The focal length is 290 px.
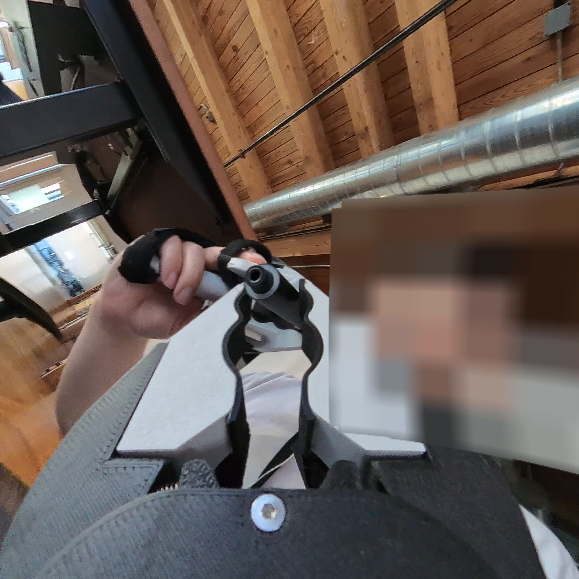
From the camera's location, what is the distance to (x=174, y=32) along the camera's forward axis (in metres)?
3.928

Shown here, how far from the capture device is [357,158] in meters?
3.019

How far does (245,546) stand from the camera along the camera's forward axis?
0.043 m

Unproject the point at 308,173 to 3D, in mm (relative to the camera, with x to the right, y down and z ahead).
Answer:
(190, -1201, 3164)

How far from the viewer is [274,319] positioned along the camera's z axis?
0.220 meters

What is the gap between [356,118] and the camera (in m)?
2.523

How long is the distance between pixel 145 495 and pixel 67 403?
32.4cm

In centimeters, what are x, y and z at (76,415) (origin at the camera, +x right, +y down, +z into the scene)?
(-22.8, 13.6, 29.0)

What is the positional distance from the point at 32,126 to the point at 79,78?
1.689ft

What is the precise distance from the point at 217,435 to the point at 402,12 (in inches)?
106.41

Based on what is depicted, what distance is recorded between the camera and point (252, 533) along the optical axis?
0.045 metres

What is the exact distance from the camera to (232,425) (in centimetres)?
7.1

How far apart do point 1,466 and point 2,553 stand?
7.002ft

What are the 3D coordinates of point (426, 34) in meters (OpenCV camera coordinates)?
(0.847, -1.578, 1.985)

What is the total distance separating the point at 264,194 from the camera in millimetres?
4094

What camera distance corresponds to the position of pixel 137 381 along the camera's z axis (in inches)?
3.03

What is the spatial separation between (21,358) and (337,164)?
12.077 feet

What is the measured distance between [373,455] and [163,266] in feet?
0.602
